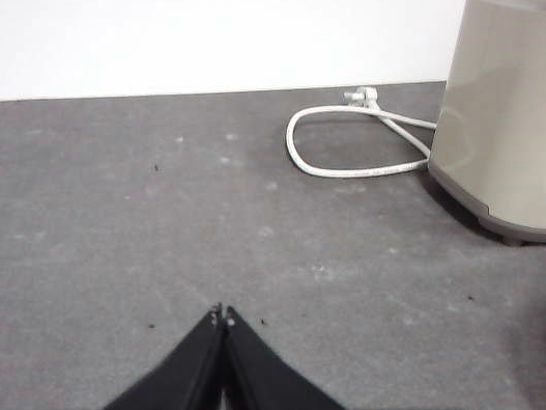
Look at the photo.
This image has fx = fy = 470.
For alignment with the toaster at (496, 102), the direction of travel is right.
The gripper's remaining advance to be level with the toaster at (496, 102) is 24.4 cm.
